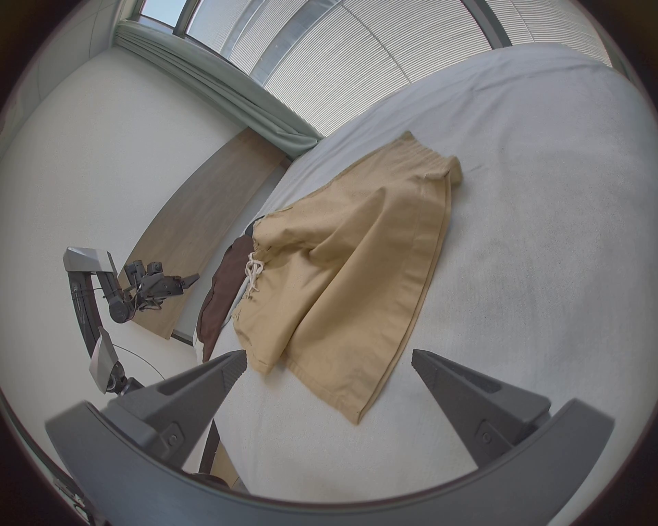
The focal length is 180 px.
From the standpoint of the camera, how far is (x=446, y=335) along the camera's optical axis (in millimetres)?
104

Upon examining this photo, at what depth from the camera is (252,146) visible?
43.94 inches

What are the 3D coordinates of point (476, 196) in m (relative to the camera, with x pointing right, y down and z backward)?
(0.143, -0.065, -0.133)

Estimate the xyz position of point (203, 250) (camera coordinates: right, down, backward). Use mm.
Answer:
(-689, -69, -861)

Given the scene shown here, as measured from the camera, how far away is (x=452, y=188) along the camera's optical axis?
6.27 inches

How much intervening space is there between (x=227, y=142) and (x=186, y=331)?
124.4 centimetres

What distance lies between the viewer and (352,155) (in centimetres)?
44.5

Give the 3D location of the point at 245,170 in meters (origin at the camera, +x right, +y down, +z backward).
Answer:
(-0.568, -0.648, -1.083)

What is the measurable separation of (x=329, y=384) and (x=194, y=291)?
100.3 cm

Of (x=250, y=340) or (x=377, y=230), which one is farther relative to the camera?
(x=250, y=340)

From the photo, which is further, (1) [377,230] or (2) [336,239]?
(2) [336,239]

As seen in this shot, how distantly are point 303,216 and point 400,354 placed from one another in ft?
1.052

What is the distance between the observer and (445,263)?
13.1cm

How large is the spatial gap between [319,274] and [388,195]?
0.124 meters

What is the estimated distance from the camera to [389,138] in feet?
1.115

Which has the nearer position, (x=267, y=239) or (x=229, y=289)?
(x=267, y=239)

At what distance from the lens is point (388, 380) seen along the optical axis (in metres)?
0.115

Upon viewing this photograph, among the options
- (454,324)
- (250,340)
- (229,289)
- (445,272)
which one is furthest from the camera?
(229,289)

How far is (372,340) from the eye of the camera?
0.142 meters

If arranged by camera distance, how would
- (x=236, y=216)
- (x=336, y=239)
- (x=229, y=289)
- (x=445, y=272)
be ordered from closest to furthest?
(x=445, y=272)
(x=336, y=239)
(x=229, y=289)
(x=236, y=216)

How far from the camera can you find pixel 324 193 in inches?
15.08

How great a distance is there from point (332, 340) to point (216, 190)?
116.2cm

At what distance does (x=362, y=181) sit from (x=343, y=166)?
0.173 meters
